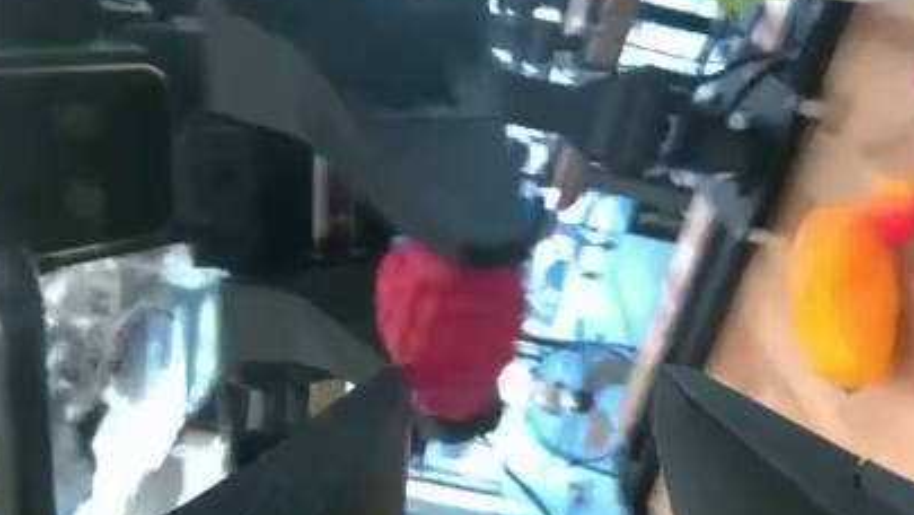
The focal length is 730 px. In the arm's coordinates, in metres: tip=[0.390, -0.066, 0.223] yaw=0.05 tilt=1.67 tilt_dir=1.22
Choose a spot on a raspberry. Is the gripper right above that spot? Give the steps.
Raspberry: at (447, 319)
Where the gripper would land: (546, 398)
Error right in the image ≈ 0.008 m (measured in the arm's xy plane; from this camera angle, the point appears left of the landing spot)
Error up in the image ≈ -0.008 m (measured in the arm's xy plane; from this camera angle, the point appears above the landing spot)
Image right, in the arm's axes = (cos(yaw), sin(yaw)) = (cos(0.05), sin(0.05)) = (0.999, 0.050)
Image up, in the arm's axes = (-sin(yaw), cos(yaw)) = (-0.050, 0.999)
Move = error right · image right + error up · image up = 0.008 · (0.999, 0.050) + (-0.008) · (-0.050, 0.999) = (0.008, -0.008) m
New position = tip + move = (0.390, -0.066) + (0.008, -0.008) = (0.398, -0.074) m
Distance to move = √(0.008² + (-0.008)²) = 0.011 m
Lined up (within 0.02 m)? 0.011 < 0.02, so yes
